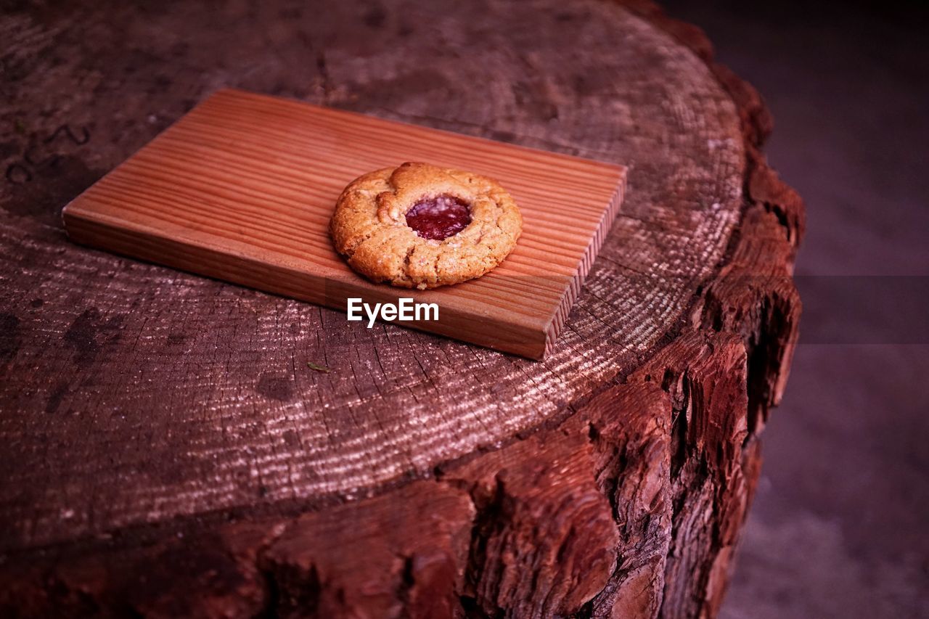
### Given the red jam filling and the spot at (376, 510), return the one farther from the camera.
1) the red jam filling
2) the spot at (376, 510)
1)

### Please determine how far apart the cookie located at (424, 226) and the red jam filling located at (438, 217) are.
8 millimetres.

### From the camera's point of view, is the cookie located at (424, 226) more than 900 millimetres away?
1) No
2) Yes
1)

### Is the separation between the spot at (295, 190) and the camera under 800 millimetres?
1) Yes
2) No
1)

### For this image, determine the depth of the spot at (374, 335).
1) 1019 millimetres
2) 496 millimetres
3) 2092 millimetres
2)

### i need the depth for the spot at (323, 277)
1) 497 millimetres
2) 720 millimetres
1)

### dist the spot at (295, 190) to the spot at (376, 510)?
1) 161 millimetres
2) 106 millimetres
1)

